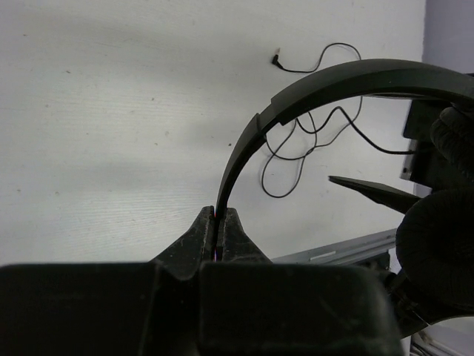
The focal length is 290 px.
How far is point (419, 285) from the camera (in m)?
0.17
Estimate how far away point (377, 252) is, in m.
0.66
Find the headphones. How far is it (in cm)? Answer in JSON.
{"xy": [432, 291], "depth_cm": 16.1}
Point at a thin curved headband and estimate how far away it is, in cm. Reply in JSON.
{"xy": [387, 78], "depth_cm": 9.4}
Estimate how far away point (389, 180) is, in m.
0.67
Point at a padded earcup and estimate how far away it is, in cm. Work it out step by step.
Position in the image: (435, 233)
Edge pixels: (435, 193), (435, 298)
Size in pixels = 298 − 193 = 105 px
Real size ≈ 6.0 cm
Depth = focal length × real size / size in pixels = 290 × 6.0 / 105 = 16.6 cm
